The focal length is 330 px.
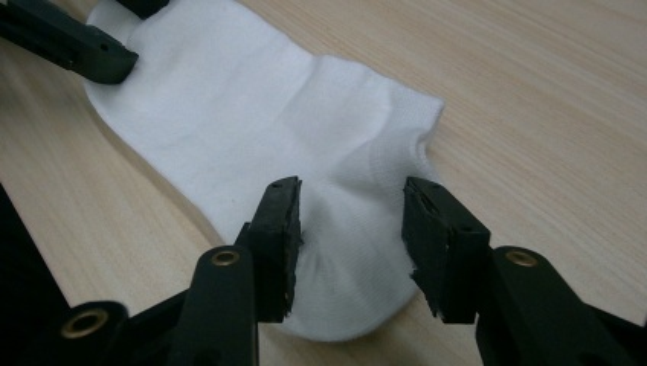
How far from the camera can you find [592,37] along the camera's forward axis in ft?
0.494

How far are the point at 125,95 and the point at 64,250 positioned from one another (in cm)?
6.7

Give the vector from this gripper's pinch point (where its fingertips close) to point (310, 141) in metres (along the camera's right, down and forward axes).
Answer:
(-0.013, -0.021, 0.004)

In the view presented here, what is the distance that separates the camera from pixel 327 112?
12.0cm

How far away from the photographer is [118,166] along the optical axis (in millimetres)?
136

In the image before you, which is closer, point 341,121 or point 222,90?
point 341,121

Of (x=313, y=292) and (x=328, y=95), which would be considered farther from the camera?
(x=328, y=95)

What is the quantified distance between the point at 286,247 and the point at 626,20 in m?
0.192

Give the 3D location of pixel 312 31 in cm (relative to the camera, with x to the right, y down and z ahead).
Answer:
(-0.5, -7.4, 16.2)

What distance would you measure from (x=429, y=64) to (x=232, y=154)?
3.77 inches

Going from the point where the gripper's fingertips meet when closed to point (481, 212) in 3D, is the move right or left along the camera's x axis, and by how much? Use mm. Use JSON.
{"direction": "right", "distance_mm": 48}

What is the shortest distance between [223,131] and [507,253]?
0.102 meters

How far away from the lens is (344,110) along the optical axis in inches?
4.64

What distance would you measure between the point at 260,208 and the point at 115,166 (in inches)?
3.61

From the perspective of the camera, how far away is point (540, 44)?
15.0 cm

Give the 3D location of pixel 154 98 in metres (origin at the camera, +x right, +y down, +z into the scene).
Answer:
(-0.070, -0.035, 0.137)

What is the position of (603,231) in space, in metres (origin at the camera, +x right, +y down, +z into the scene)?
(0.096, 0.017, 0.113)

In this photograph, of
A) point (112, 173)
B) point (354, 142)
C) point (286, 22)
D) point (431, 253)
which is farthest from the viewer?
point (286, 22)

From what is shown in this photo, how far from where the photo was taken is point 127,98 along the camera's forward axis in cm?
14.3

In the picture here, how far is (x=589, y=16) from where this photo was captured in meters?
0.156

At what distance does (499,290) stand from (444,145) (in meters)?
0.080

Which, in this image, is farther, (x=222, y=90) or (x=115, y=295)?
(x=222, y=90)

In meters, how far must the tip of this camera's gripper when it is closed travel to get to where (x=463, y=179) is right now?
0.046

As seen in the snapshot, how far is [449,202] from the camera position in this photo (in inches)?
3.15

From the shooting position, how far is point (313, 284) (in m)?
0.091

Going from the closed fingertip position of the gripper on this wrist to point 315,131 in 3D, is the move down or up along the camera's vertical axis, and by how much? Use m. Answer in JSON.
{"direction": "up", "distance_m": 0.024}

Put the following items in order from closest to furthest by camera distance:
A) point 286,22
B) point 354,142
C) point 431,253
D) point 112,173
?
1. point 431,253
2. point 354,142
3. point 112,173
4. point 286,22
